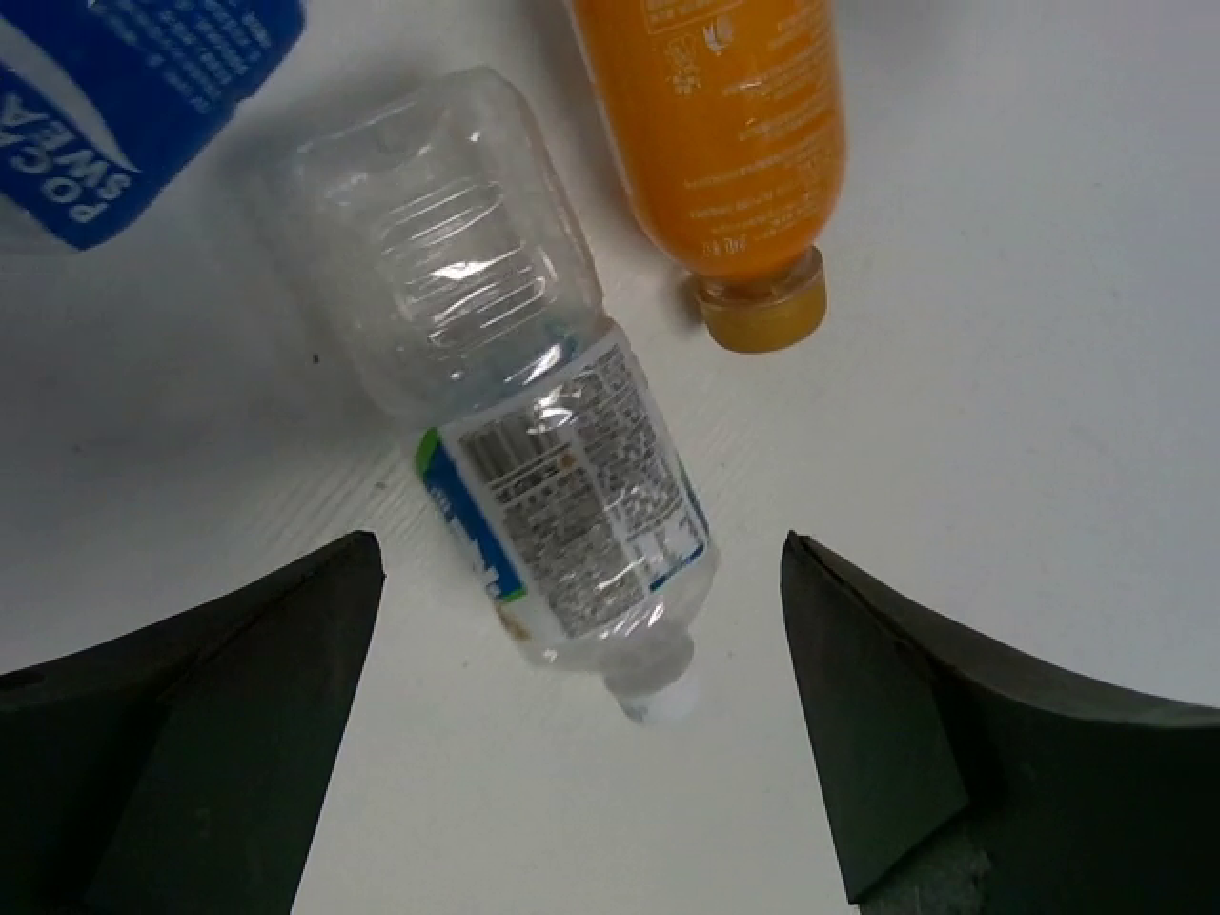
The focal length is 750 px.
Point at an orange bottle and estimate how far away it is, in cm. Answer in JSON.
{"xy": [734, 134], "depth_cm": 18.1}
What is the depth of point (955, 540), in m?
0.341
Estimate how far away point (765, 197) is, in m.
0.193
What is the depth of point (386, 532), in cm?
23.6
